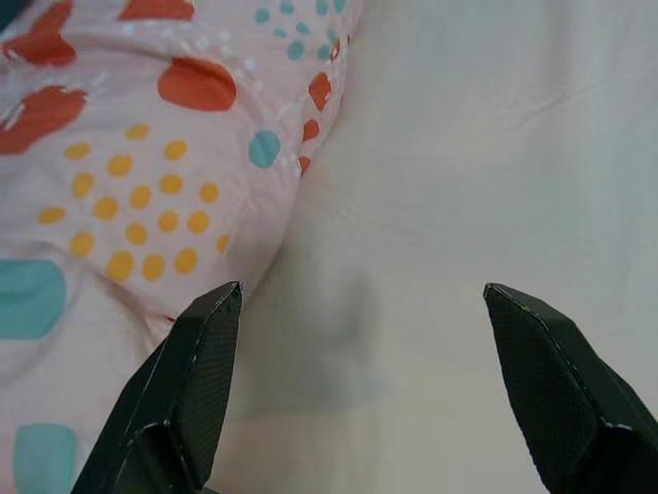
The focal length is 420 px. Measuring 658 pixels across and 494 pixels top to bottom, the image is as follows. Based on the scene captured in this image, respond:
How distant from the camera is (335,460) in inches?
10.55

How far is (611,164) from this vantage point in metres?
0.305

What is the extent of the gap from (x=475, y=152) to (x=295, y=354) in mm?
209

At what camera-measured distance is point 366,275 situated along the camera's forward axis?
1.015 ft

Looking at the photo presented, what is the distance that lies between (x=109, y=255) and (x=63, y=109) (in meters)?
0.105

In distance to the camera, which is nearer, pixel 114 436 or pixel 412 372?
pixel 114 436

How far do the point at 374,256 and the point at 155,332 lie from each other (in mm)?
159

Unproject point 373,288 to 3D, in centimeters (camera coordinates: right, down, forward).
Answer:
(3.2, 3.5, 30.5)

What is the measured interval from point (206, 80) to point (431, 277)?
8.48 inches

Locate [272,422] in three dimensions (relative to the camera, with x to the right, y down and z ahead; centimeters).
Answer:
(-3.9, 12.4, 28.4)

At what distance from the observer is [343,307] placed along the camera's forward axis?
0.996 feet

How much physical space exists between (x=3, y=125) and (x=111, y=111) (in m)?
0.063

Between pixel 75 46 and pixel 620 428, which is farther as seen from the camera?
pixel 75 46

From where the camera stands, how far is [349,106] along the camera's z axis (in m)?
0.371

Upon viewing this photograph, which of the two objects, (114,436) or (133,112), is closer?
(114,436)

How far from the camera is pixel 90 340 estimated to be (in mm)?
236

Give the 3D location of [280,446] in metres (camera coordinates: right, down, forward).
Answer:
(-0.034, 0.138, 0.278)

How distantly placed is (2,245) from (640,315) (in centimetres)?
39.2

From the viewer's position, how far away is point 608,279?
0.273 metres

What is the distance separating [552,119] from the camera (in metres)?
0.329

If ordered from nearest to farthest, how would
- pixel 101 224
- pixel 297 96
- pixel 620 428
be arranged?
pixel 620 428 → pixel 101 224 → pixel 297 96

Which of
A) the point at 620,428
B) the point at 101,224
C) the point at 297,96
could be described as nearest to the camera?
the point at 620,428

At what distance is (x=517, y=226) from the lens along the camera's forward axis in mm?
300
